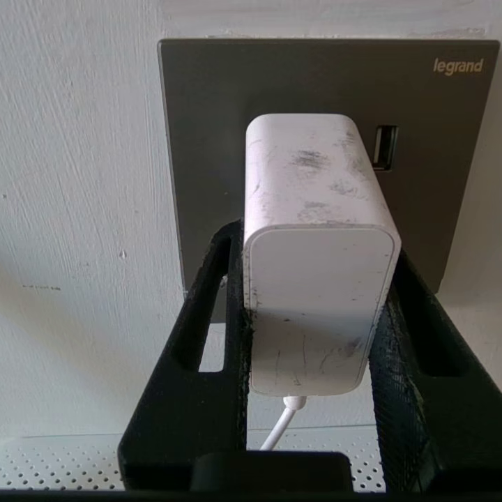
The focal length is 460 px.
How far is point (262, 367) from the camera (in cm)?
11.5
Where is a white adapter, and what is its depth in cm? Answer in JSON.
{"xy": [321, 252], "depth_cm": 9.1}
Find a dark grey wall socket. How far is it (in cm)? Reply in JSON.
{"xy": [407, 86], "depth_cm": 12.1}
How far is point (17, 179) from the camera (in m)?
0.14
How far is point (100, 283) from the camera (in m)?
0.16
